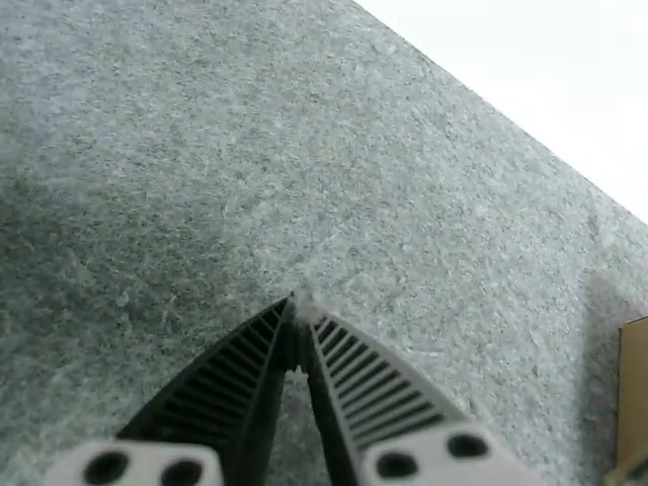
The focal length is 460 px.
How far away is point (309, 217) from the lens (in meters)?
0.244

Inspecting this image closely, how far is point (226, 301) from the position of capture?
20.2cm

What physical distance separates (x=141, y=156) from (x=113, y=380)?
0.103 metres

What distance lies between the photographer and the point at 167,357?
18.1 centimetres

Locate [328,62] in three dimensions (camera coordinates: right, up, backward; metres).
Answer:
(0.003, 0.122, -0.309)

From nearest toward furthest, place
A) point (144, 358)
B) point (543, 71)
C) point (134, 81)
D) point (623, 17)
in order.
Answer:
point (144, 358) → point (134, 81) → point (623, 17) → point (543, 71)

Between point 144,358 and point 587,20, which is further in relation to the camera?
point 587,20

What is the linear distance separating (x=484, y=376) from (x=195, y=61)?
236 millimetres

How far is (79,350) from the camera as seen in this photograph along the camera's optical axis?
6.66 inches

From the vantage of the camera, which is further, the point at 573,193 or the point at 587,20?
the point at 573,193

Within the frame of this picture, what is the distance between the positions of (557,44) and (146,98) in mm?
283

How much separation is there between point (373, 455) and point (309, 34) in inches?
11.75

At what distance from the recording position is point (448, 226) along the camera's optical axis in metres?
0.289

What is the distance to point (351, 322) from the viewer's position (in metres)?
0.225

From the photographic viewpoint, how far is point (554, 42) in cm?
32.7

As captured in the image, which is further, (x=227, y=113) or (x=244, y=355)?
(x=227, y=113)

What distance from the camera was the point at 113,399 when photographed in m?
0.167

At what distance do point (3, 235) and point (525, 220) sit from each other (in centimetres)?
30.8

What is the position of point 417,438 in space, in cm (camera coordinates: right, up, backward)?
(1.5, -3.2, -7.5)

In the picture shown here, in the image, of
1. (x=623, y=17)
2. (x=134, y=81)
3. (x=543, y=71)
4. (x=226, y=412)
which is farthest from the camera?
(x=543, y=71)

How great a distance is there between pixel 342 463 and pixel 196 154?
18.4cm

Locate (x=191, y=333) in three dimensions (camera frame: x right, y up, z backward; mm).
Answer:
(-55, -38, -189)

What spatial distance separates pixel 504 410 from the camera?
24.3cm
